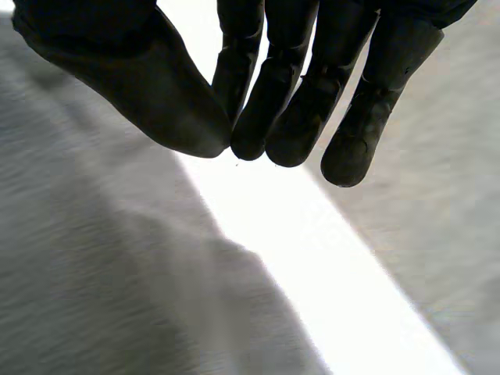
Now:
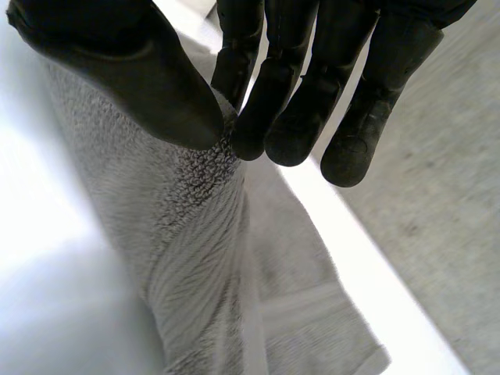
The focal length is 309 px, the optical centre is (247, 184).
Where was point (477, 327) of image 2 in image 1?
out of view
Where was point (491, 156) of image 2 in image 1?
out of view
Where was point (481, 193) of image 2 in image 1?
out of view
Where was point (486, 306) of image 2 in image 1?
out of view
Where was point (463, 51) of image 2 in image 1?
out of view
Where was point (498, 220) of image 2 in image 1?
out of view
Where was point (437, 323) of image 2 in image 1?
out of view
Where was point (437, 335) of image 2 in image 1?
out of view
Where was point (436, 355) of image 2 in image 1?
out of view
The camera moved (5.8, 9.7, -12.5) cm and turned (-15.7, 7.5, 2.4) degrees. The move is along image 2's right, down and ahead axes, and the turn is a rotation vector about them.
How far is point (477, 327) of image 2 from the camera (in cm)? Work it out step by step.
In image 1: out of view, so can't triangulate
Depth ≈ 50.2 cm
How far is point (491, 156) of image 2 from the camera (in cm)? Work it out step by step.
In image 1: out of view, so can't triangulate
Depth ≈ 49.7 cm
